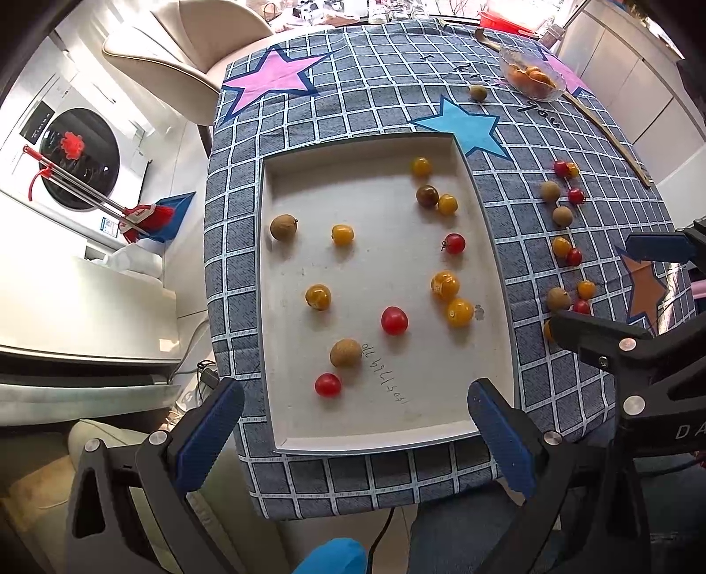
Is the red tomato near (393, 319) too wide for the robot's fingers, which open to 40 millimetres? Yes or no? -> No
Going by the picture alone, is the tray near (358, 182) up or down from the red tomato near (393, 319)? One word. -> Up
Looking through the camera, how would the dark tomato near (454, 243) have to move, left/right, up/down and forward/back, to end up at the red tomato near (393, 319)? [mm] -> Left by 58 millimetres, then down by 66 millimetres, then back by 12 millimetres
